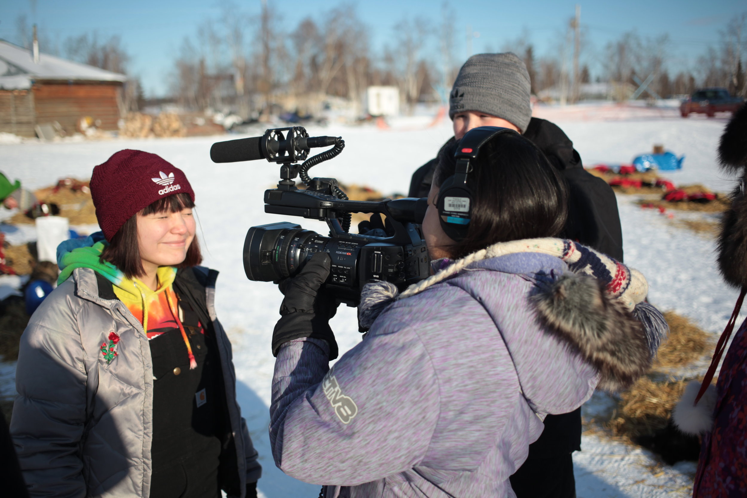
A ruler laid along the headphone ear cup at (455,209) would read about 3.2in.
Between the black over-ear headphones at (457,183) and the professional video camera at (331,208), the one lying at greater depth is the professional video camera.
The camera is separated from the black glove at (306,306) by 34.6in.
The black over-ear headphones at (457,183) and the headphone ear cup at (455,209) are 1.3in apart.
